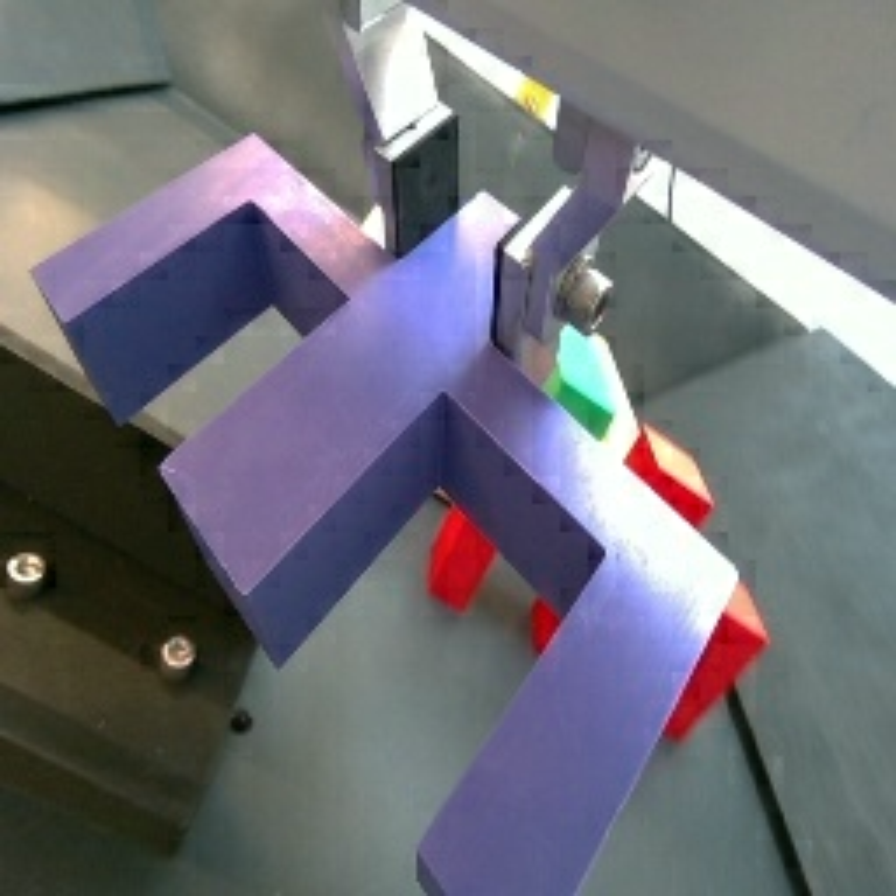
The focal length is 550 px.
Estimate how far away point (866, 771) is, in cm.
28.4
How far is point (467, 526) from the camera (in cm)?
25.7
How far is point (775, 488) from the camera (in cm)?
43.8
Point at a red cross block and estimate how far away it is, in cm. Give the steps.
Location: (463, 554)
Endpoints: (432, 547), (485, 574)
Apparent size = √((485 - 432)² + (574 - 547)²) = 59 px
Physical size ≈ 3.0 cm
Distance = focal length × physical size / apparent size = 550 × 3.0 / 59 = 28.0 cm
